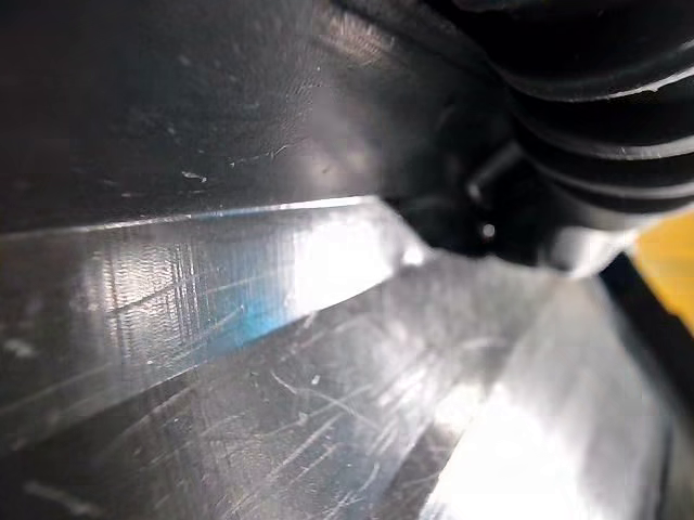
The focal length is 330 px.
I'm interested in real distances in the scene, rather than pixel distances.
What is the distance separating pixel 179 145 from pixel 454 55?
0.056 metres

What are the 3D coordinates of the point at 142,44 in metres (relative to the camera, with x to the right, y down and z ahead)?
(-0.027, -0.029, 0.042)

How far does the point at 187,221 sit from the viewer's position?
64mm

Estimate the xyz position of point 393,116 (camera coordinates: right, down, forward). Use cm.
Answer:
(0.8, -3.4, 7.3)

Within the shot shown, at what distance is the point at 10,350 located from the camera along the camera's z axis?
44 millimetres

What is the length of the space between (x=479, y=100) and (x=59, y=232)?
9.1 centimetres

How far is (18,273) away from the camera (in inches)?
2.09

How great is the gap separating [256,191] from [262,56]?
2.6 cm

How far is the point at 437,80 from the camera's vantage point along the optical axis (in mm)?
71

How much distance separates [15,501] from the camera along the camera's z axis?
40 mm

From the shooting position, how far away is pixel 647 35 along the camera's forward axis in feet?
0.142

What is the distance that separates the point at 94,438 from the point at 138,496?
5.2 cm

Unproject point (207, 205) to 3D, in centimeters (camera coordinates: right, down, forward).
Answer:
(-3.0, -1.3, 6.5)

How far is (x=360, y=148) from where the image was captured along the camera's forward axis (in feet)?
0.258

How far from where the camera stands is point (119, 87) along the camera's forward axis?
0.044 metres

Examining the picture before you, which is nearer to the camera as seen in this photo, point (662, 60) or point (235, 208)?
point (662, 60)

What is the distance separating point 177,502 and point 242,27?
0.080 metres

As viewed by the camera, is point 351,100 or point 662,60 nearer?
point 662,60

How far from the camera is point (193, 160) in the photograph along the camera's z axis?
59mm
